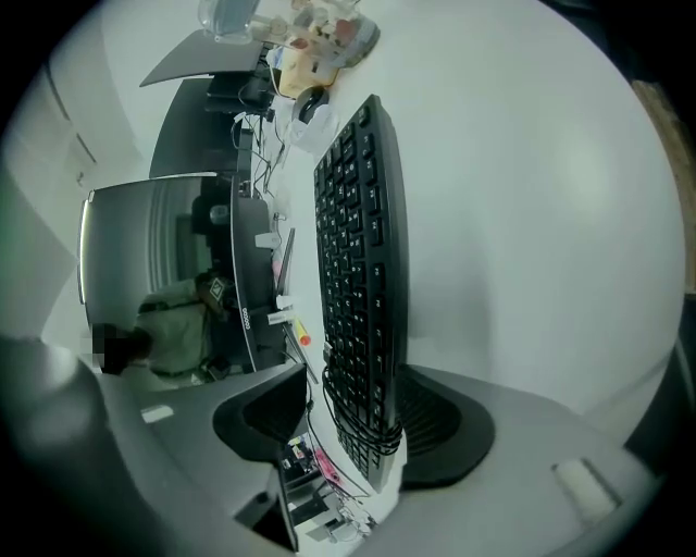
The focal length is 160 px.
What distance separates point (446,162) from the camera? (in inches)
3.2
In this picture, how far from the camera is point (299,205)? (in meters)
0.268
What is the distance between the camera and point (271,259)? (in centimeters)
43.5
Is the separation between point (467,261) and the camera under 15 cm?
Yes
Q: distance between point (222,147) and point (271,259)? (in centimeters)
57.8
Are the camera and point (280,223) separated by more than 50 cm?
No
